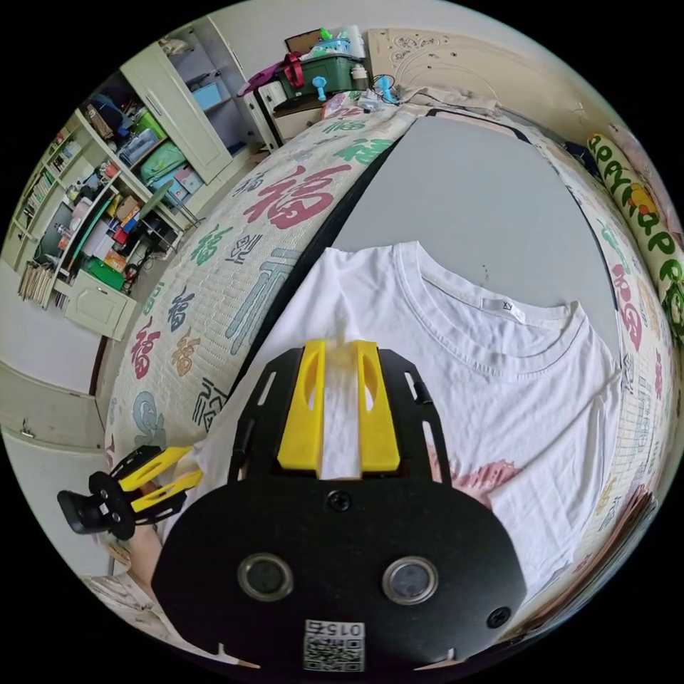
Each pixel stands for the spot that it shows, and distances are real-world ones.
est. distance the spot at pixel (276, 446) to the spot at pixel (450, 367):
16 centimetres
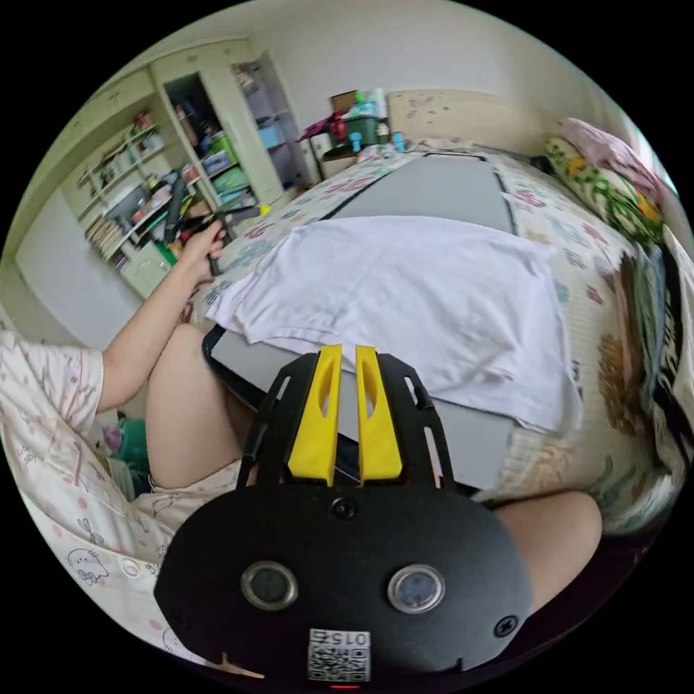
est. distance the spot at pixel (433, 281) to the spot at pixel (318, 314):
19 centimetres
